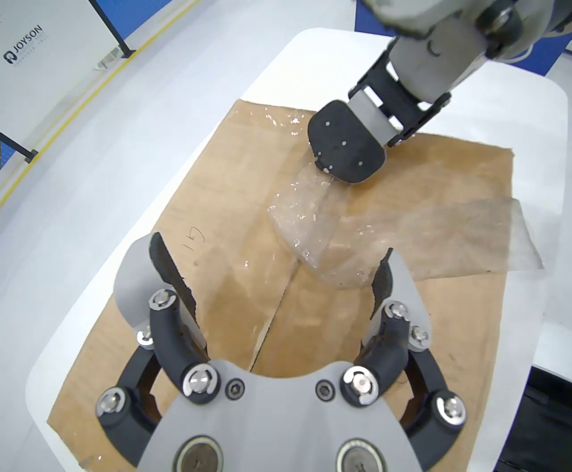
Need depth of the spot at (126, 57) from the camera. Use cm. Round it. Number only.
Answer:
205
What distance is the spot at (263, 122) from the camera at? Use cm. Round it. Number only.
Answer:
19
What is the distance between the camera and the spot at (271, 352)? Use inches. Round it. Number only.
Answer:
5
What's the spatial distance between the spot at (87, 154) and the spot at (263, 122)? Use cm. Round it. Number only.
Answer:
207
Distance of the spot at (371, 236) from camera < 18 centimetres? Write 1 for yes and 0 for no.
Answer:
1
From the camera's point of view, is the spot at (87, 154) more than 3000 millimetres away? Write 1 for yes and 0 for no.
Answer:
0
